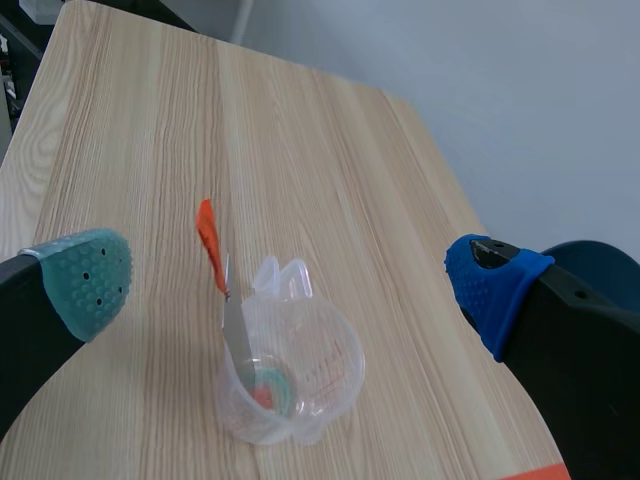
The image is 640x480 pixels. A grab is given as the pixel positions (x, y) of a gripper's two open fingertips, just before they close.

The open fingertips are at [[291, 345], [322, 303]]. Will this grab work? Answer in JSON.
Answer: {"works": true}

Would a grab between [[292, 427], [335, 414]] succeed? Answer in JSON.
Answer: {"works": false, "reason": "too_narrow"}

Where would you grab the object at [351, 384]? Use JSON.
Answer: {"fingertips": [[298, 400], [331, 440]]}

